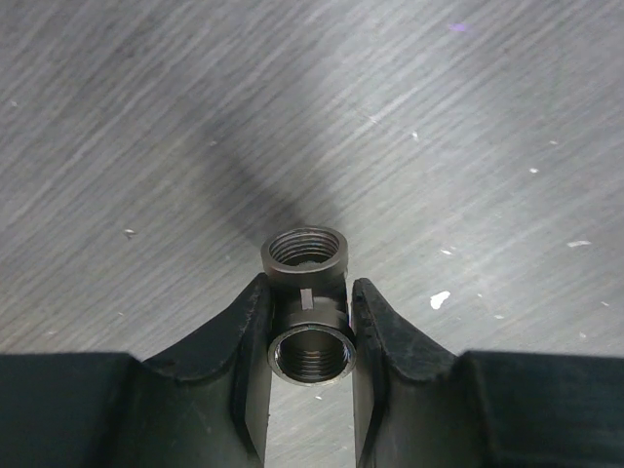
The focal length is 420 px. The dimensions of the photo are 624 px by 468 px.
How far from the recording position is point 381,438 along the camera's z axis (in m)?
0.07

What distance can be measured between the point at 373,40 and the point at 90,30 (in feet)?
0.25

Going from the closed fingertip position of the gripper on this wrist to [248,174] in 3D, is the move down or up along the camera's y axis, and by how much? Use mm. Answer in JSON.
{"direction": "up", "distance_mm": 39}

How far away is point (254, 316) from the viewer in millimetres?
104

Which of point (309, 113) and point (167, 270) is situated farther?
point (167, 270)

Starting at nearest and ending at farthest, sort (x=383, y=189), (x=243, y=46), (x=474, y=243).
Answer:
(x=243, y=46) → (x=383, y=189) → (x=474, y=243)

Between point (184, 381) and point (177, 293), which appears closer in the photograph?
point (184, 381)

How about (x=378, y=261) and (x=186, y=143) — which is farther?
(x=378, y=261)

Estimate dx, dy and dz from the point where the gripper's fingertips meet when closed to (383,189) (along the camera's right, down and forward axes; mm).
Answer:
(27, -35, 1)

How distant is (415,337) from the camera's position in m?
0.09

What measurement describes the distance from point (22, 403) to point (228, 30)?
0.348 ft

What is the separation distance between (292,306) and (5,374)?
0.10m

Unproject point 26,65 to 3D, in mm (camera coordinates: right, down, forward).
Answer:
(-76, -45, 112)

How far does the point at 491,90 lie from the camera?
0.441ft

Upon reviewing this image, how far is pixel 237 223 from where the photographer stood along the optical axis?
0.492 feet

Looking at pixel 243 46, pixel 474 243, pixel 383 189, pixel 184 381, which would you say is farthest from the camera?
pixel 474 243

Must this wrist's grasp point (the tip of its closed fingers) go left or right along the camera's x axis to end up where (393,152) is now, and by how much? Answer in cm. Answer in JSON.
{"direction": "right", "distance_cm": 2.9}

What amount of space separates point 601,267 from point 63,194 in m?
0.22

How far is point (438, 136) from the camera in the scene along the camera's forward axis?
141 mm

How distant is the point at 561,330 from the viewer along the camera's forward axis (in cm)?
21.6

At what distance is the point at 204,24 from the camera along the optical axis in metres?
0.11

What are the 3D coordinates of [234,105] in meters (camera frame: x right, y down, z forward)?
(-0.023, -0.038, 0.126)

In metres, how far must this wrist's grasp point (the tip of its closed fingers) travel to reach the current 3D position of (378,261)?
0.04

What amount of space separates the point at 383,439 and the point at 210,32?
0.11 meters

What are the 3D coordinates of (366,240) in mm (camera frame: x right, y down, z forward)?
(21, 2, 163)

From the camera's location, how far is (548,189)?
16.1cm

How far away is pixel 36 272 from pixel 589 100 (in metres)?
0.20
